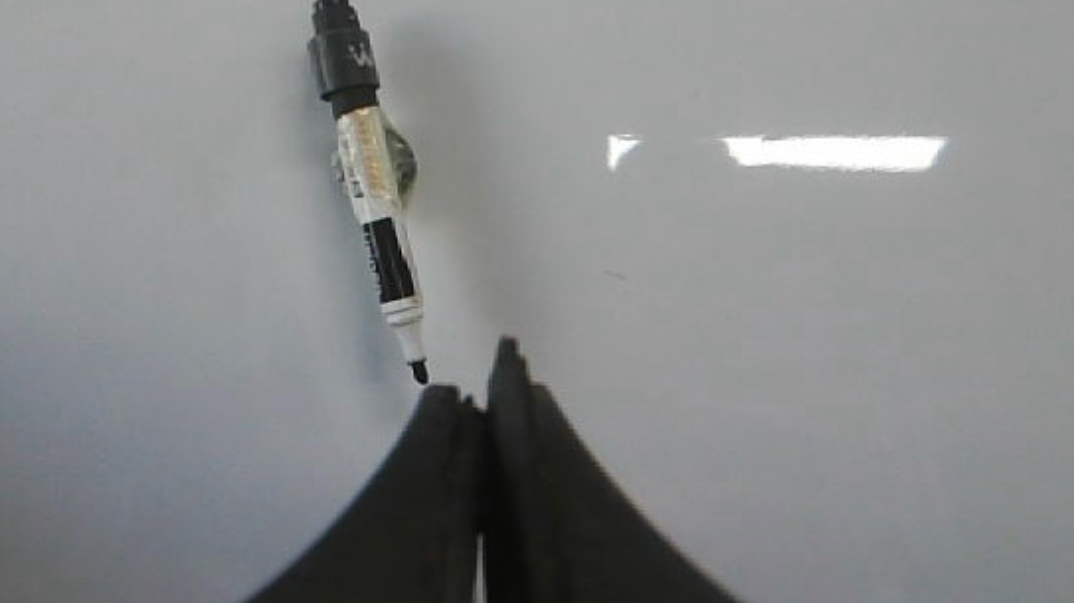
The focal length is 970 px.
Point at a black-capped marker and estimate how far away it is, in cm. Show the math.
Location: (370, 210)
Opposite edges: (349, 196), (395, 185)
Span in the image = sqrt((395 - 349)^2 + (196 - 185)^2) = 47 px
Real span: about 1.6 cm
Distance = focal length * real span / span in the image = 970 * 1.6 / 47 = 33.0 cm
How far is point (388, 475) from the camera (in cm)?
9.8
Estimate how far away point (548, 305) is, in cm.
35.6
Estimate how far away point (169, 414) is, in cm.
36.2
